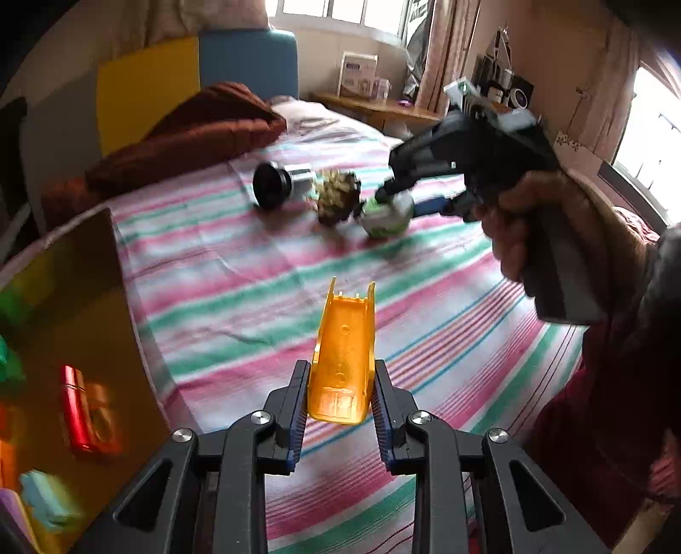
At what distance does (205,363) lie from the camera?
0.528 feet

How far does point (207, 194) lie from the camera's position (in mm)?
301

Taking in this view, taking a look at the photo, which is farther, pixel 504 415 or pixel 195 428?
pixel 504 415

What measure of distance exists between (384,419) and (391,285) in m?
0.17

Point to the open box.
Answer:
(77,341)

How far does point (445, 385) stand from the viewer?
174mm

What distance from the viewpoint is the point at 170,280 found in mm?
202

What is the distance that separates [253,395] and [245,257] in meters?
0.13

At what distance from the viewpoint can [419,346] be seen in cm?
19.4

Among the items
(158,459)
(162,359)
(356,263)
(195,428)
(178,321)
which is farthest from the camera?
(356,263)

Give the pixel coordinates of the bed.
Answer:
[256,298]

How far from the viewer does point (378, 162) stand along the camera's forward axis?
17.02 inches

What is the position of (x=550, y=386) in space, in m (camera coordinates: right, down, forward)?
(0.201, 0.084, 0.175)

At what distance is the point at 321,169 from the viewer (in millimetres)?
377

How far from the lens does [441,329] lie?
0.680 feet

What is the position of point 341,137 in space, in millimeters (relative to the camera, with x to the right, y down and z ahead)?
(8, -355, 503)

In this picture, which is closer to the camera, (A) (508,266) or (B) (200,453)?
(B) (200,453)

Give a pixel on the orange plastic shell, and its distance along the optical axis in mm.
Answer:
(343, 362), 117 mm

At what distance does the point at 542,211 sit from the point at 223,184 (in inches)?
14.58

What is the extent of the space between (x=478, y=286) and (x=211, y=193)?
1.144ft
